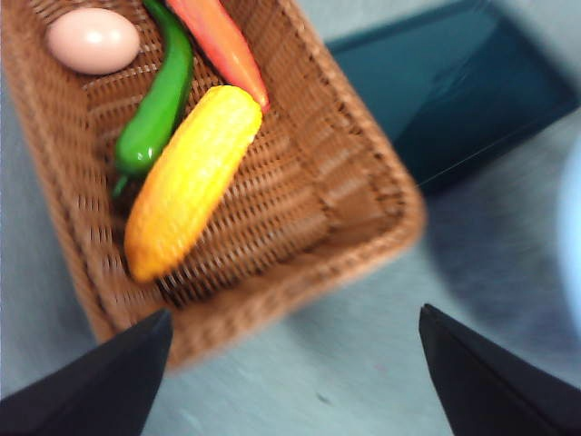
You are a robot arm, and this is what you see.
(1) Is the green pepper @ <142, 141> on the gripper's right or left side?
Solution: left
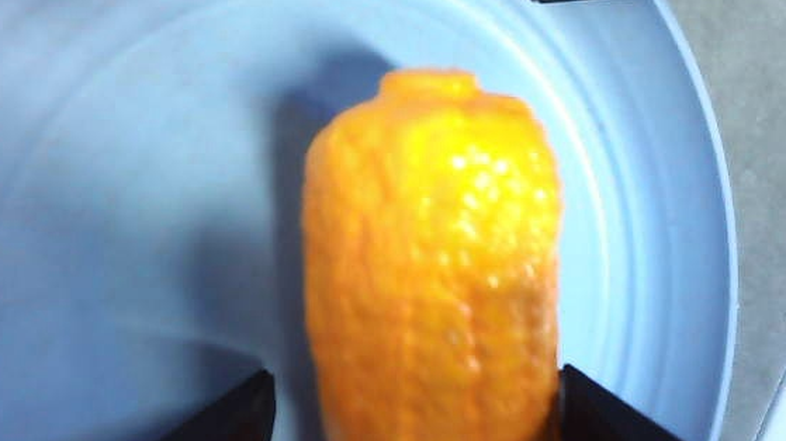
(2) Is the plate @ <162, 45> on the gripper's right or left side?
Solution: left
